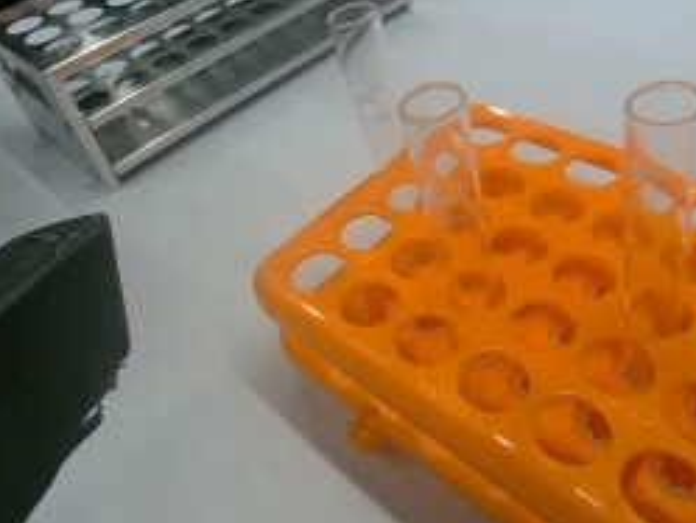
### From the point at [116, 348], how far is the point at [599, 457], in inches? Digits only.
4.3

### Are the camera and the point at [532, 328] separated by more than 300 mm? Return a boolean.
False

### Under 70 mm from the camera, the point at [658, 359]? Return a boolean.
False

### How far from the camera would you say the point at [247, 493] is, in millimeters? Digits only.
200

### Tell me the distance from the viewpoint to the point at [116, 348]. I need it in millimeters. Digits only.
88

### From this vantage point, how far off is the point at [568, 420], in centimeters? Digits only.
14.6

